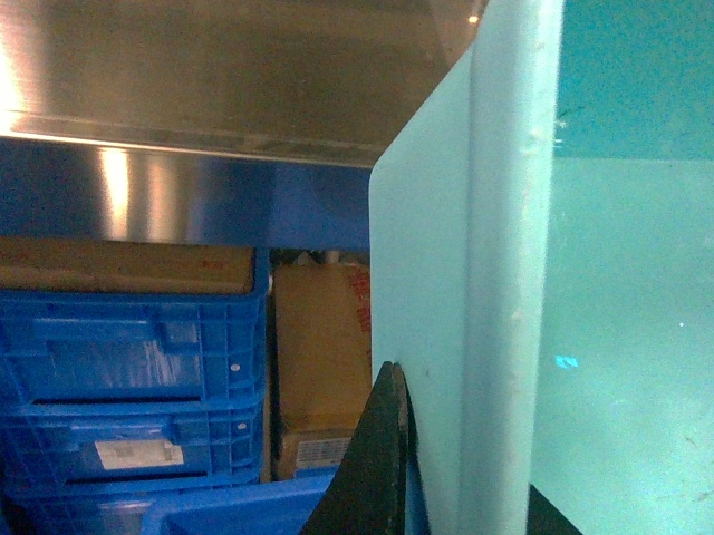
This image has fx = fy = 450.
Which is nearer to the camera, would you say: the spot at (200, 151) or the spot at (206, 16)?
The spot at (200, 151), by the look of it.
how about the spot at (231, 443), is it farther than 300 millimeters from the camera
Yes
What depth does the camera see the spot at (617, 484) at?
It's roughly 157 millimeters from the lens.
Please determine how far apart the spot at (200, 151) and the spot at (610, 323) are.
Roughly 235 millimeters in a straight line.
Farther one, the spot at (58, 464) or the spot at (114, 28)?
The spot at (58, 464) is further.
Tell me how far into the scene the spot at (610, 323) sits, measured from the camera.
I'd say 162 millimeters.
